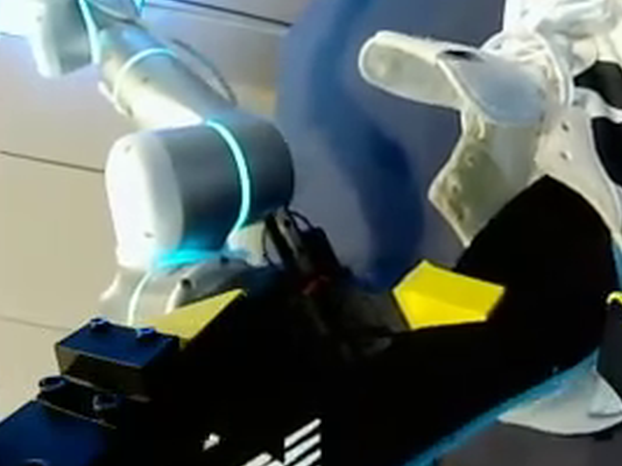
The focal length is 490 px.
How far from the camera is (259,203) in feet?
1.315

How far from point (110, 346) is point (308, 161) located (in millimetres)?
749

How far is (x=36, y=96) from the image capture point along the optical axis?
1944 mm

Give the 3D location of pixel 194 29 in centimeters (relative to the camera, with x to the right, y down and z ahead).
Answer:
(-57.1, -89.3, 209.3)

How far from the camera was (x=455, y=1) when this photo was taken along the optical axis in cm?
42.7

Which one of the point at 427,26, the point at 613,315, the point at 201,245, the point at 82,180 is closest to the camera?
the point at 613,315

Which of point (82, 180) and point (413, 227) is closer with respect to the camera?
point (413, 227)

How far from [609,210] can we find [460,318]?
70mm

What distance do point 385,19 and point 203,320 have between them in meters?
0.564

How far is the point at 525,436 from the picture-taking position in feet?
1.041

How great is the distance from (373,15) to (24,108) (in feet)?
6.406

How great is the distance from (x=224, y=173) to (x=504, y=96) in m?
0.247

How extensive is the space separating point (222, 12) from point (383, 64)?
218.2cm

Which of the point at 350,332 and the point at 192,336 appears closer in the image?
the point at 192,336

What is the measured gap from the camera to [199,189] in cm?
36.4

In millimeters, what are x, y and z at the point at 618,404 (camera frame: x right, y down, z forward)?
(120, 80, 170)

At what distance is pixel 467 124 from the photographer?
0.769ft

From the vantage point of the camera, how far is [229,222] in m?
0.388

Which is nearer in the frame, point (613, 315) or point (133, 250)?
point (613, 315)

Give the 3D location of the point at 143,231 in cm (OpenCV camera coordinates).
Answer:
(-12.9, 0.4, 36.5)

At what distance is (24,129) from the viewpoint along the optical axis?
196.1 centimetres

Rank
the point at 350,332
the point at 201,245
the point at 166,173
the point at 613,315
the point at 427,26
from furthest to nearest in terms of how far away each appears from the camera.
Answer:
the point at 427,26
the point at 201,245
the point at 166,173
the point at 350,332
the point at 613,315

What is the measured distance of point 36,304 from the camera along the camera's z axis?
2.131 metres
